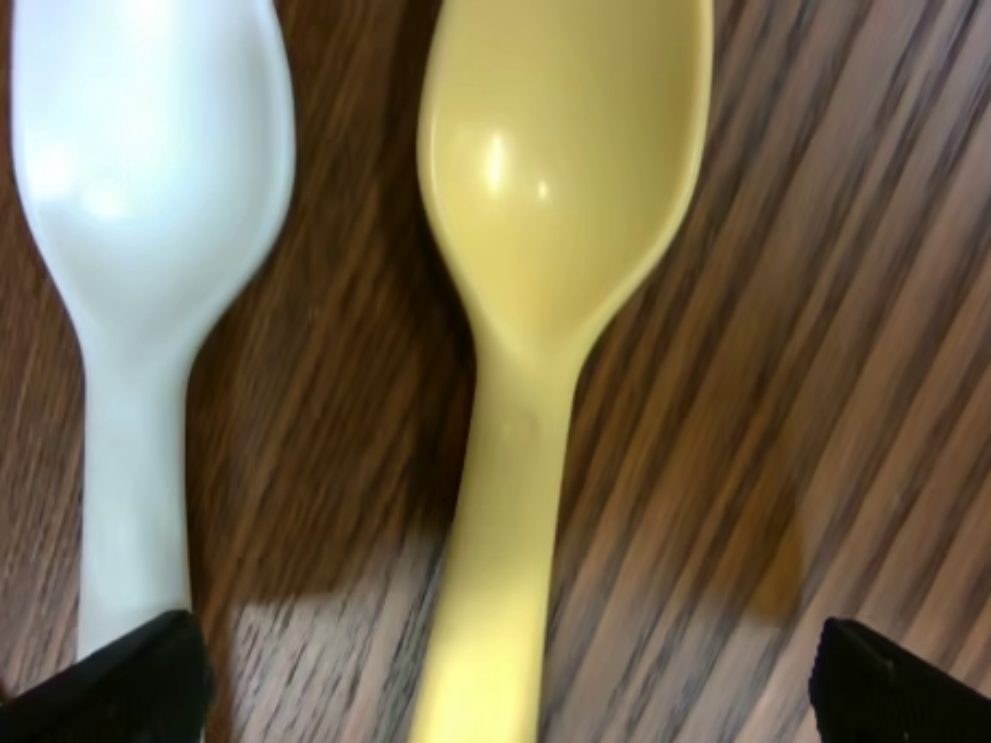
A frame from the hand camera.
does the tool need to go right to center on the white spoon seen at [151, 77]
No.
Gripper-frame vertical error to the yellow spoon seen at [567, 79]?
Up 7.0 centimeters.
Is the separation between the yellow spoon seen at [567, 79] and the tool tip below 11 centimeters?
Yes.
